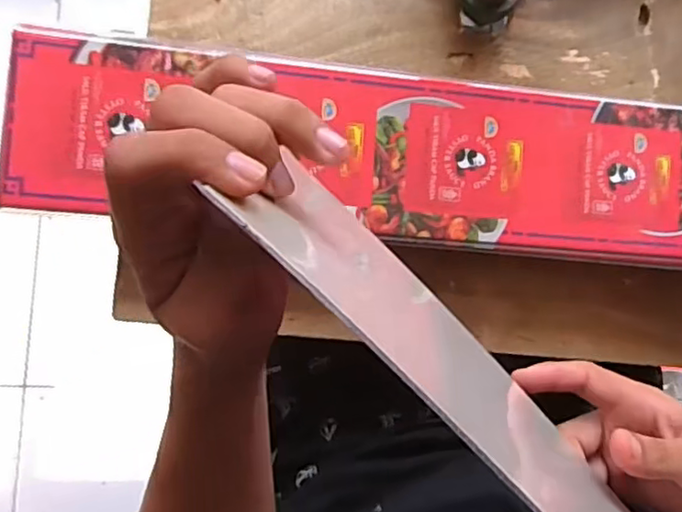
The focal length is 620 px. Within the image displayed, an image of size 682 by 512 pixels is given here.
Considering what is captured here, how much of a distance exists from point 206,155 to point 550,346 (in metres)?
0.345

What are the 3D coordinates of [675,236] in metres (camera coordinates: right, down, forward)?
(0.241, -0.014, 0.421)

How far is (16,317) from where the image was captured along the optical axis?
46.79 inches

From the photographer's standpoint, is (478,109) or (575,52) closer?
(478,109)

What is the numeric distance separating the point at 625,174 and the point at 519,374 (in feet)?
0.601

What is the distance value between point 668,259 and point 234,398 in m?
0.319

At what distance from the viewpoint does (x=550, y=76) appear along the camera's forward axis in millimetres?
480

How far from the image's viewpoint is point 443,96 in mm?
425

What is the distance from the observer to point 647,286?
0.468 meters

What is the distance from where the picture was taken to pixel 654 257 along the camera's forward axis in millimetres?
421

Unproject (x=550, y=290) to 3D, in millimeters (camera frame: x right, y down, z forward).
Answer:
(160, 26, 457)

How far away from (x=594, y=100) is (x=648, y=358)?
8.27 inches

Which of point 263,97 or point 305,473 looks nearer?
point 263,97

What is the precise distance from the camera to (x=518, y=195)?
0.423 metres

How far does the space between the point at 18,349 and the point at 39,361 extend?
4.0 centimetres

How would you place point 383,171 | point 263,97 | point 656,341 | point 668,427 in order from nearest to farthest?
1. point 263,97
2. point 668,427
3. point 383,171
4. point 656,341

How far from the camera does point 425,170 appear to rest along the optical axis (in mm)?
422

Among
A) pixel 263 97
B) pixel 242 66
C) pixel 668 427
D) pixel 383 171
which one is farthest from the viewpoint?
pixel 383 171

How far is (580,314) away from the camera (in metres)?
0.463

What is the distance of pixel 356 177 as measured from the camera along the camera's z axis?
0.419 m

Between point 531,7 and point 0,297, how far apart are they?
106.7 cm

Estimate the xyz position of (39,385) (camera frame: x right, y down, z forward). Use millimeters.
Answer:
(-526, 233, 1189)

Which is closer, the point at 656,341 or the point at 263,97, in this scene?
the point at 263,97
